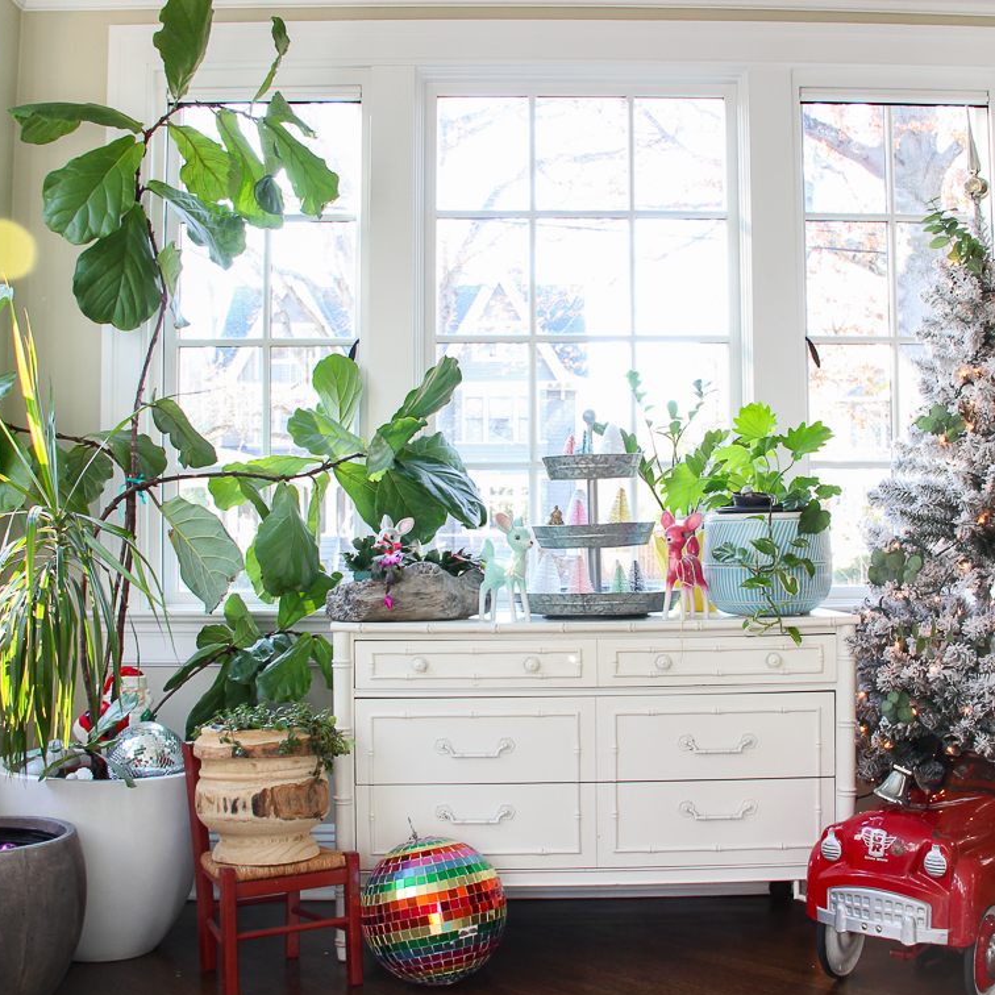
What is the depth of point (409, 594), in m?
2.21
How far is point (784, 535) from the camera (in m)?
2.27
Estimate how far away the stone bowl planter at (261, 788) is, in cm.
202.3
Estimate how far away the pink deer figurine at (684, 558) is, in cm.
223.6
